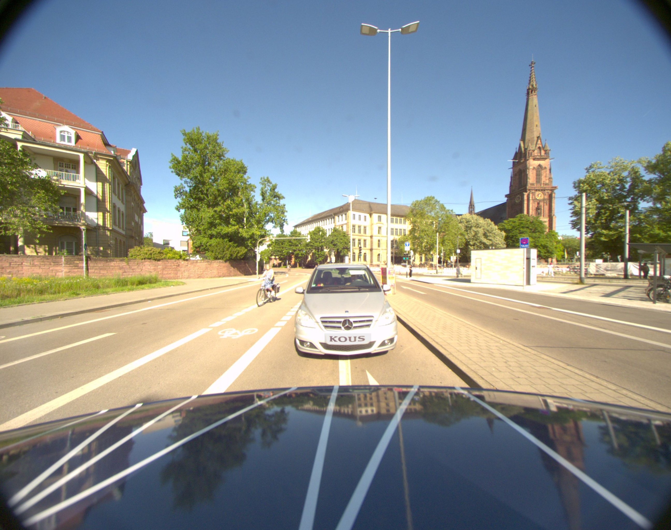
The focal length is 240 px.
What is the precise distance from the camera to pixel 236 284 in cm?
2167

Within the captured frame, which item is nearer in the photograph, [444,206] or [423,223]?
[444,206]

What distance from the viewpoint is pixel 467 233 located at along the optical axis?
6139 centimetres

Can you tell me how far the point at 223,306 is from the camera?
1053 cm

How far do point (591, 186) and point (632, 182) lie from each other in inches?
209

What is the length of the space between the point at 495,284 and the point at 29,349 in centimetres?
2354

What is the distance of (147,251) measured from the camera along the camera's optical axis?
23495 mm

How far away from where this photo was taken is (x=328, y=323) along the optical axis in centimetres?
364

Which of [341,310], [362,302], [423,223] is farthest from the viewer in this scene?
[423,223]

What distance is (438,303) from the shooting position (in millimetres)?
9942

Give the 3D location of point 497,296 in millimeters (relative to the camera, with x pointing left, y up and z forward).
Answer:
(-8499, -1544, 12466)

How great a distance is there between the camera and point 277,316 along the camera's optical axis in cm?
807

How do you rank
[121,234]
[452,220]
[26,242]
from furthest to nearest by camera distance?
[452,220], [121,234], [26,242]

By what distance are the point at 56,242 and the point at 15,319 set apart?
30.2m

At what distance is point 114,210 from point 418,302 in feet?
140

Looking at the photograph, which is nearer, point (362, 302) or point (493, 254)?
point (362, 302)

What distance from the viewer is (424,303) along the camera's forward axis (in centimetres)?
989

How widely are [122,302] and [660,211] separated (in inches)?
2479

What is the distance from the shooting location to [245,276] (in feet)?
114

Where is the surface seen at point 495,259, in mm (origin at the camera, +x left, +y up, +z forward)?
(-12489, 655, 18591)

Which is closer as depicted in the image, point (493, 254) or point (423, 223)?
point (493, 254)

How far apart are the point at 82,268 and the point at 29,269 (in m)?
2.77

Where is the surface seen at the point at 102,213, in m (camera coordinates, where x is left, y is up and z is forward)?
(29.39, 6.85, 29.59)
